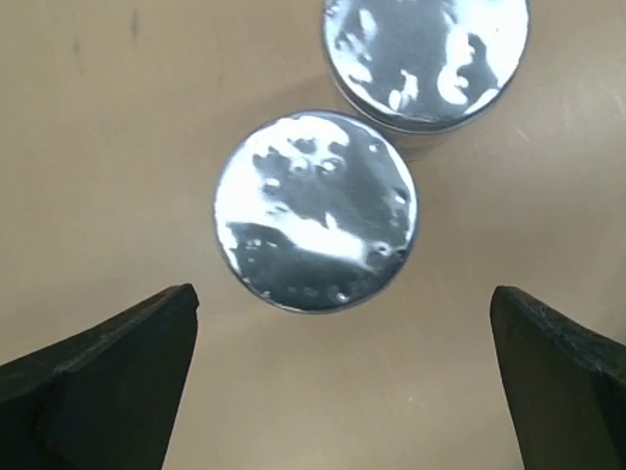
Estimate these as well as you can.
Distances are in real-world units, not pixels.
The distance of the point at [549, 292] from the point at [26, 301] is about 292 mm.
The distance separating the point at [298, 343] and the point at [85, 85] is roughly 185 mm.
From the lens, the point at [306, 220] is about 155 mm away.
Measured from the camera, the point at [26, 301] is 325 mm away.
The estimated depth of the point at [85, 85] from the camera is 315 mm.
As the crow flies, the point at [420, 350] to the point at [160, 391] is 198 mm.
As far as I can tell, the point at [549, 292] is 291 mm from the camera.
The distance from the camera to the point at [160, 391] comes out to 128 mm.
